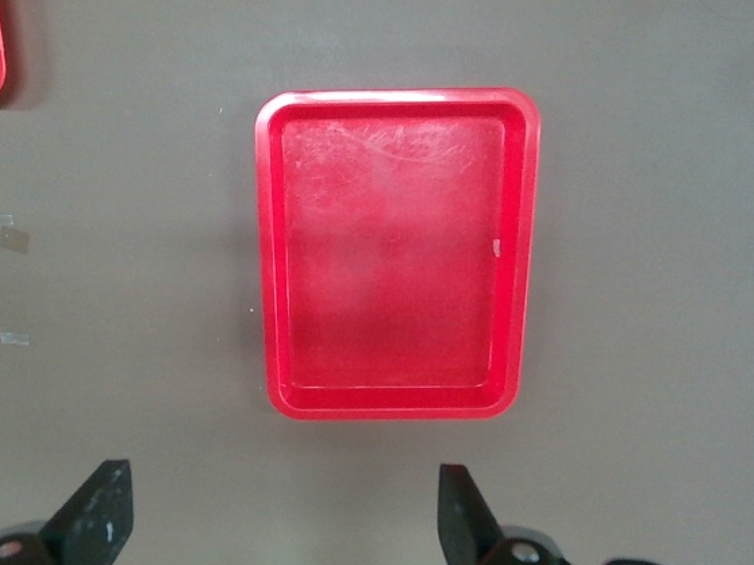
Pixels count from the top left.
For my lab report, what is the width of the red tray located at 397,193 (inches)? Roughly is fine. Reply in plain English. Edge to edge, the red tray located at 397,193 spans 10 in.
